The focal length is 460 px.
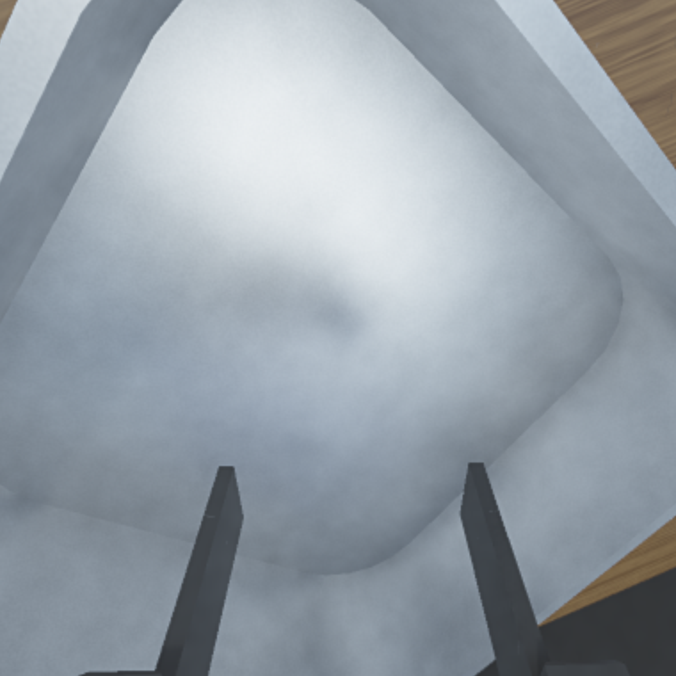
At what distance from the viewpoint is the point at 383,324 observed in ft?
0.596

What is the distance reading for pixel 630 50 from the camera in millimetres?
148

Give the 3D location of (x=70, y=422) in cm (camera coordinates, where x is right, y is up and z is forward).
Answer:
(-10.0, -3.1, 17.8)

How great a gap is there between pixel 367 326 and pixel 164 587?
0.139 m

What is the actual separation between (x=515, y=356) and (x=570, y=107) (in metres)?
0.131

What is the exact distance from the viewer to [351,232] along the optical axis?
0.160 metres

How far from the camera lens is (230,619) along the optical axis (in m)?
0.206

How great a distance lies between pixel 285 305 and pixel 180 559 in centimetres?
13.1

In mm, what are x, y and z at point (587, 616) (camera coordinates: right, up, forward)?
(287, -318, 522)

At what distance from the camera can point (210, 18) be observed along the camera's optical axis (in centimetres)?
12.3

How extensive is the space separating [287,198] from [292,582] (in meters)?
0.195

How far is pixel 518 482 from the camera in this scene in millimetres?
219

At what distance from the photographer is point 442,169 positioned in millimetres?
154

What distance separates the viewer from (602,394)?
205mm

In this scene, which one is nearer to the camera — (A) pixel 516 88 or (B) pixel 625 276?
(A) pixel 516 88
